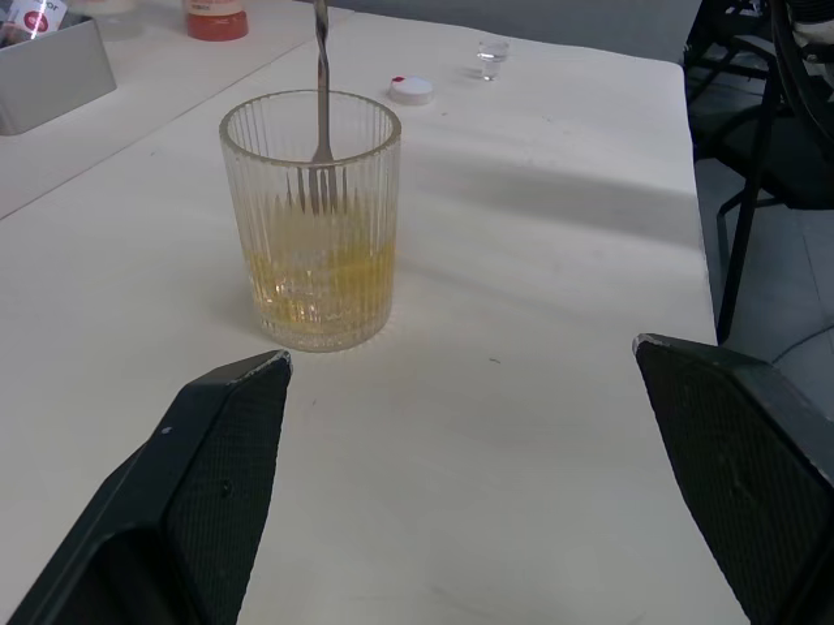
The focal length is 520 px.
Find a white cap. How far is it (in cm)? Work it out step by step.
Pixel: (409, 90)
Edge pixels: (388, 91), (433, 91)
Apparent size = 433 - 388 = 45 px
Physical size ≈ 3.8 cm
Distance = focal length * physical size / apparent size = 520 * 3.8 / 45 = 43.9 cm
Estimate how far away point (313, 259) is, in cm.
20.2
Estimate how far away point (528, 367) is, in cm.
23.7
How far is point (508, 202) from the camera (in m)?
0.340
